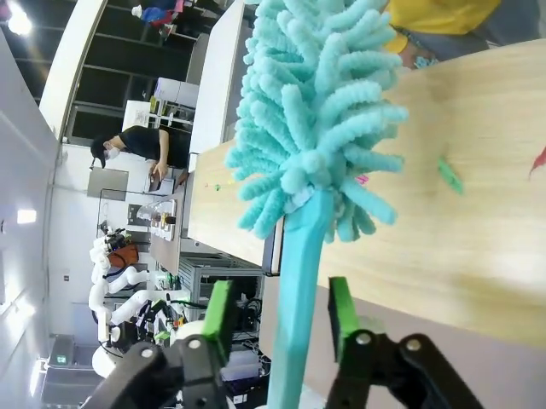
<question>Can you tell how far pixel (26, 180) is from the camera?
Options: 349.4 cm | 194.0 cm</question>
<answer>349.4 cm</answer>
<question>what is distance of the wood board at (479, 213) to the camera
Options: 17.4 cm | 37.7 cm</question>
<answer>17.4 cm</answer>
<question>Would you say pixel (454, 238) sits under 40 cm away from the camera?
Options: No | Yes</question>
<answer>Yes</answer>
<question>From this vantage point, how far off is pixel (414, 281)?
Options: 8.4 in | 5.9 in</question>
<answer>8.4 in</answer>
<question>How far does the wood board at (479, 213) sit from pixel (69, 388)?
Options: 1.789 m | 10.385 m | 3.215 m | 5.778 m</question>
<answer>5.778 m</answer>
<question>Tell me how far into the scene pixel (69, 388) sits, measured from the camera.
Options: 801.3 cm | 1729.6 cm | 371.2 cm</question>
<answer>371.2 cm</answer>
